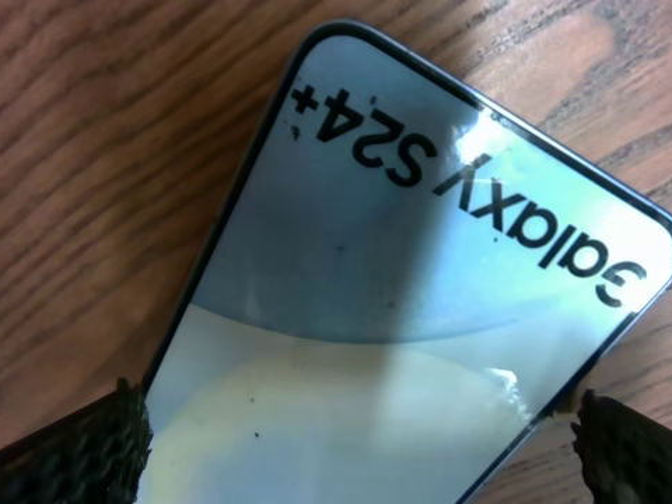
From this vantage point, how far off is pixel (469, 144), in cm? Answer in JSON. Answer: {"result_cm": 7.0}
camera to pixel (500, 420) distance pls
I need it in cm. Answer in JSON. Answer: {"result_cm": 9.1}
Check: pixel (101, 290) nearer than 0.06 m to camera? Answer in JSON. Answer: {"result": false}
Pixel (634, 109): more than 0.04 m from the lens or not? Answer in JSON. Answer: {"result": true}
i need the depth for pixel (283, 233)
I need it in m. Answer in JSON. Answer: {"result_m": 0.080}
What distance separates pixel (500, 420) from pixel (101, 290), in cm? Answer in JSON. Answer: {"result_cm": 8.9}
